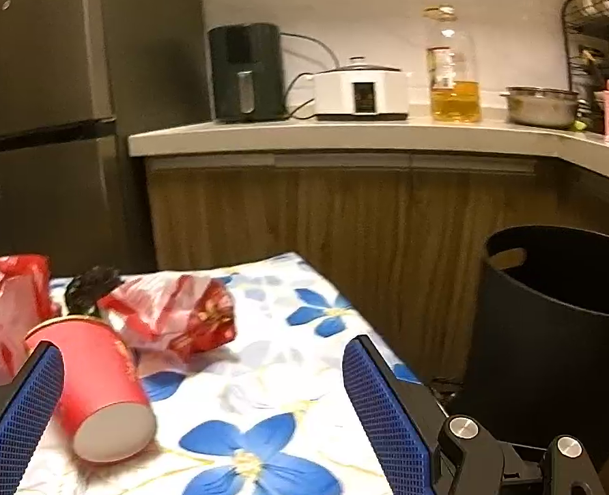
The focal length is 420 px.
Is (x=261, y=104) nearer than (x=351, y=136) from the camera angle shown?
No

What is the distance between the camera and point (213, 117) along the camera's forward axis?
1.384 m

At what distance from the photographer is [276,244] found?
0.941 meters

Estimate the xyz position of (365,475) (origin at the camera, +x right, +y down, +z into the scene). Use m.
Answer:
(0.043, 0.132, 0.217)

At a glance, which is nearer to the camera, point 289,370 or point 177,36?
point 289,370

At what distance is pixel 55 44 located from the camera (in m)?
0.714

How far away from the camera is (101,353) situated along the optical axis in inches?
8.61

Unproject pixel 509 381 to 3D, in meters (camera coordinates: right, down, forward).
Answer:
(0.177, 0.108, 0.304)

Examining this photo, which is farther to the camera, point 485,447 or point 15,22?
point 15,22

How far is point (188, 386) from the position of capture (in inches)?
11.15

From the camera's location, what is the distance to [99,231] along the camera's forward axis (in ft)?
2.807

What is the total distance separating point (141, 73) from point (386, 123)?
61.0 cm

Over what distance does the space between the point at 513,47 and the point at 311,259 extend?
103.3 centimetres

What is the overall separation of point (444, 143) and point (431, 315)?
15.27 inches

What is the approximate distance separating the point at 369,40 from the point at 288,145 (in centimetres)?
66.9

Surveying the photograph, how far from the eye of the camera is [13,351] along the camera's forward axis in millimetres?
213

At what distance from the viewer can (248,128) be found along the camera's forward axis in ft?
2.784

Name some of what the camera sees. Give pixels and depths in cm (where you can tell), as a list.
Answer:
- black bin [571, 343]
- counter [346, 137]: 82.7 cm
- tabletop [264, 493]: 20.2 cm
- dark fridge [46, 35]: 70.8 cm
